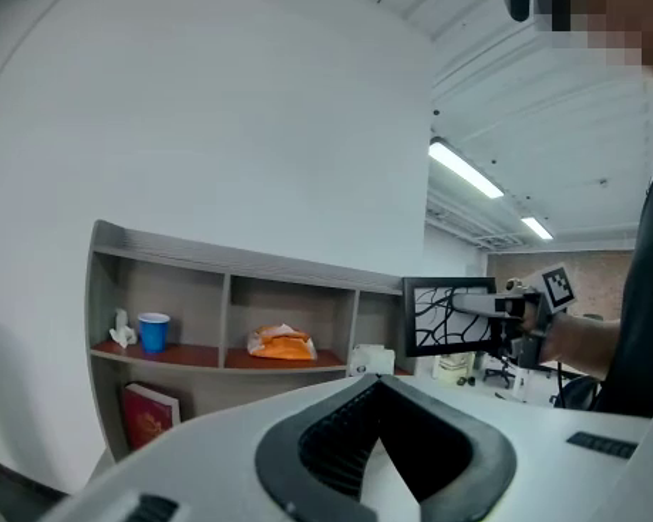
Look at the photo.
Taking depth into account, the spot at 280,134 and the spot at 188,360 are 65.5cm apart.
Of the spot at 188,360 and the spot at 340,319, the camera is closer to the spot at 188,360.
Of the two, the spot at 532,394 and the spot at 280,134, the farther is the spot at 532,394.
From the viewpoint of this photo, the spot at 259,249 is 59.8cm away.
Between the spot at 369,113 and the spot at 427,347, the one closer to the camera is the spot at 427,347.
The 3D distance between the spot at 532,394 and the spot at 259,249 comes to 356.1cm.
